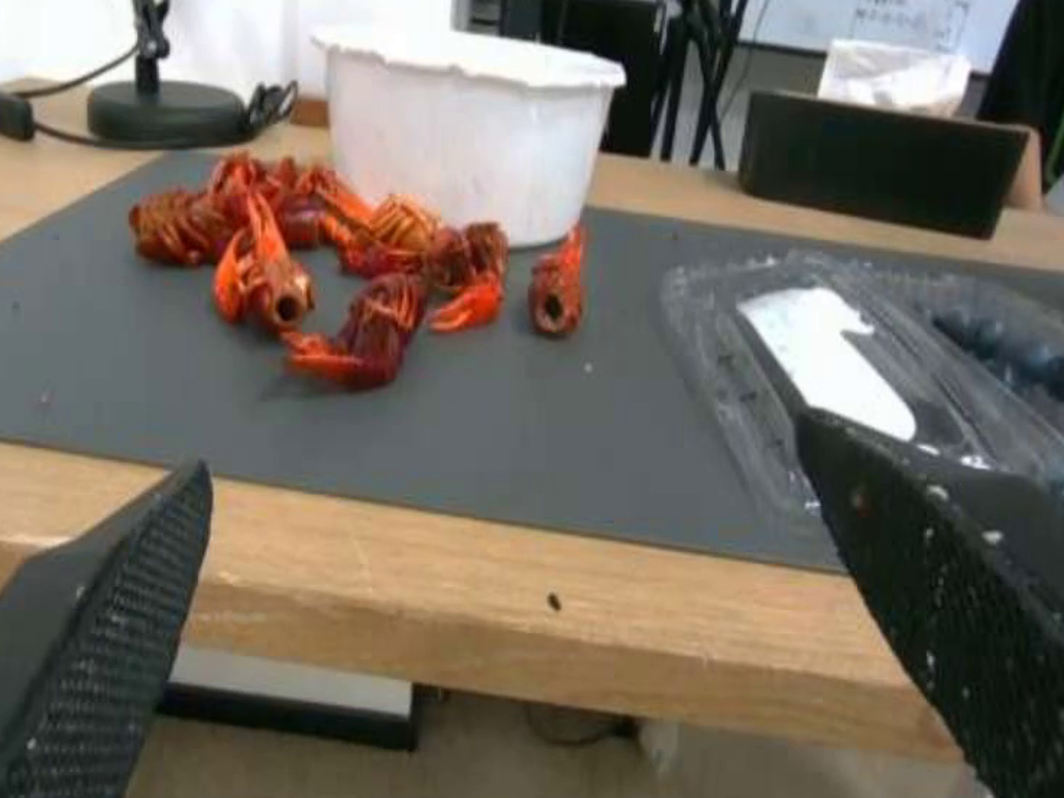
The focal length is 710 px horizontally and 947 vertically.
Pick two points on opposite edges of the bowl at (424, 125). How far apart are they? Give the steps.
Real size ~ 18.2 cm
Edge pixels: (330, 108), (594, 157)
Size in the image = sqrt((594 - 330)**2 + (157 - 108)**2) = 269 px
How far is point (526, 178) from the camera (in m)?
0.458
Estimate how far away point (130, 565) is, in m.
0.090
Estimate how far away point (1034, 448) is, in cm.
29.3
